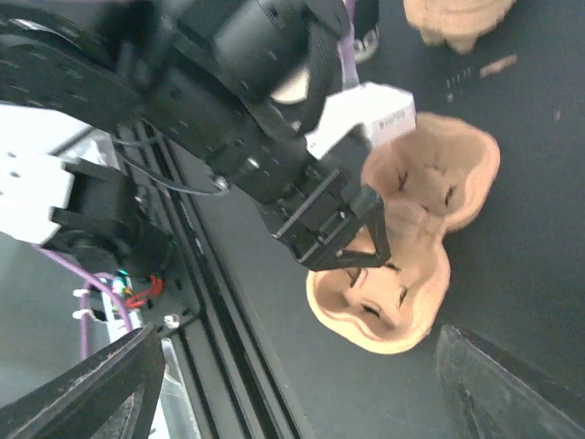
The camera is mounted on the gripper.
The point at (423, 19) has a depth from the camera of 15.2 in.
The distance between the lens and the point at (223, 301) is 15.3 in.
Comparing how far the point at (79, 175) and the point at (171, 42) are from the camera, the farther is the point at (79, 175).
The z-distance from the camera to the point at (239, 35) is 6.4 in.
